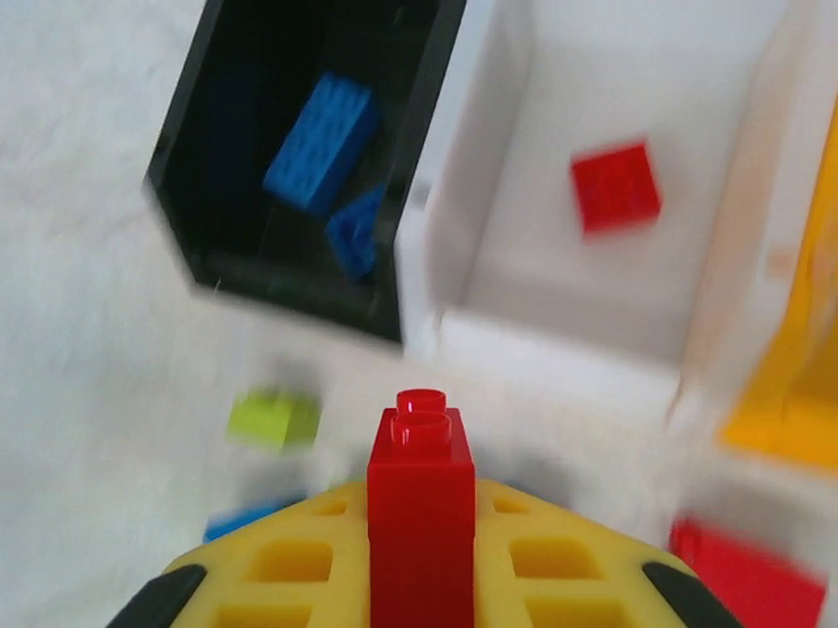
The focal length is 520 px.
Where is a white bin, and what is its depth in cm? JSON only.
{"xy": [524, 314], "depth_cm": 23.9}
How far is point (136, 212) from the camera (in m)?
0.324
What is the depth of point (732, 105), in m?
0.225
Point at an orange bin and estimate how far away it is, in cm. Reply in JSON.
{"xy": [786, 393], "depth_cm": 15.8}
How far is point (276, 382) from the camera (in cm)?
27.6
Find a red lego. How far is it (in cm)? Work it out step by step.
Position in the image: (419, 478)
Edges: (368, 508), (475, 508)
Apparent span = 475 - 368 = 107 px
Actual span: about 1.5 cm
Distance = focal length * actual span / apparent span = 520 * 1.5 / 107 = 7.3 cm
